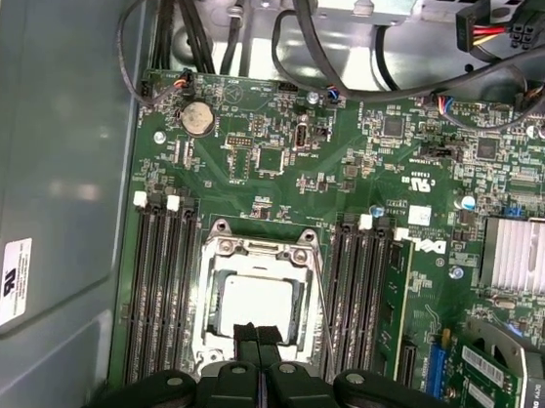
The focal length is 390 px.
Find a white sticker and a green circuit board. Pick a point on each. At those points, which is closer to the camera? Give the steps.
White sticker: at (14, 284), depth ~ 14.3 cm
Green circuit board: at (394, 157), depth ~ 24.1 cm
Compare the depths: 14.3 < 24.1
Closer to the camera: white sticker
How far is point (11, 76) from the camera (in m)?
0.128
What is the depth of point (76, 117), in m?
0.178
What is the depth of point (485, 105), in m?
0.237
